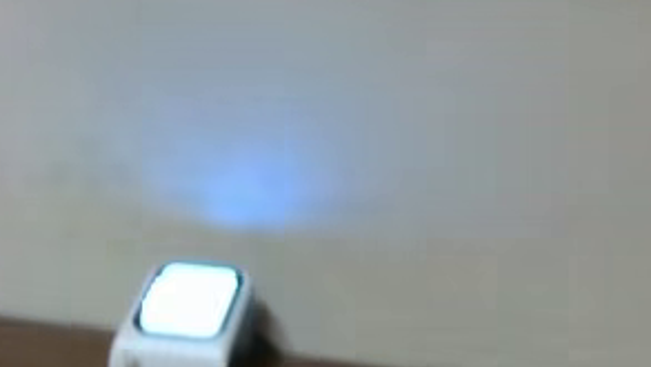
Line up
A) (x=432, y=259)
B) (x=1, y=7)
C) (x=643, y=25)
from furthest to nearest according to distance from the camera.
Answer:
1. (x=1, y=7)
2. (x=432, y=259)
3. (x=643, y=25)

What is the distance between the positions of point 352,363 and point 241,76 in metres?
0.270

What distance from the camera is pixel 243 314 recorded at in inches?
22.97

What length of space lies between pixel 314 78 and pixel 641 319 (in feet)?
1.116

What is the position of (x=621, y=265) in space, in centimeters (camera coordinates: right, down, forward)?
(24.6, 6.8, 57.2)

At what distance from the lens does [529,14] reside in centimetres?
54.7

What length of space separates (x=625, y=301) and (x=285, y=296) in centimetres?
29.5

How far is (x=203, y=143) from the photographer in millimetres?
638

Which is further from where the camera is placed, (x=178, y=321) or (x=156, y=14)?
(x=156, y=14)

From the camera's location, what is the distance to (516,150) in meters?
0.568

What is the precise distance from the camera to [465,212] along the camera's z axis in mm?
586

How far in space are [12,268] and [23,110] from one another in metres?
0.153

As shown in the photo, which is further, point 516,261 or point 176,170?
point 176,170

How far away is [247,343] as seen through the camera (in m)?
0.635

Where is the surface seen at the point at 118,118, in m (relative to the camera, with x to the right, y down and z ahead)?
(-0.176, -0.055, 0.658)

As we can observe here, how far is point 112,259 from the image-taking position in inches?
27.05

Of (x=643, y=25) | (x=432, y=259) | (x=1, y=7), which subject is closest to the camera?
(x=643, y=25)

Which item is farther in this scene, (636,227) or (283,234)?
(283,234)

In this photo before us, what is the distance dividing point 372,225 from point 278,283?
10.2 cm

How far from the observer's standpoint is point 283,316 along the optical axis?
0.649 meters

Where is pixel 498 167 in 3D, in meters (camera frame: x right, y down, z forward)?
(0.141, -0.013, 0.574)

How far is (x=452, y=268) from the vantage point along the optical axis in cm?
59.9

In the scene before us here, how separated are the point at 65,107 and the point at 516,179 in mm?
398
